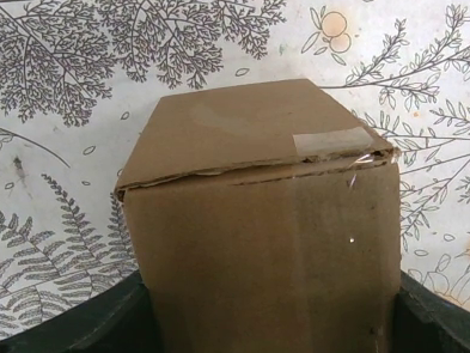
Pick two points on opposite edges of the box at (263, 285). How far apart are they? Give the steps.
Physical size: about 6.0 cm
Edge pixels: (147, 285), (398, 285)
Size in the image = 398 - 147 = 251 px
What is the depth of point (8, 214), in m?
0.200
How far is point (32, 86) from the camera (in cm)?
18.0
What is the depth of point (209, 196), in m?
0.101
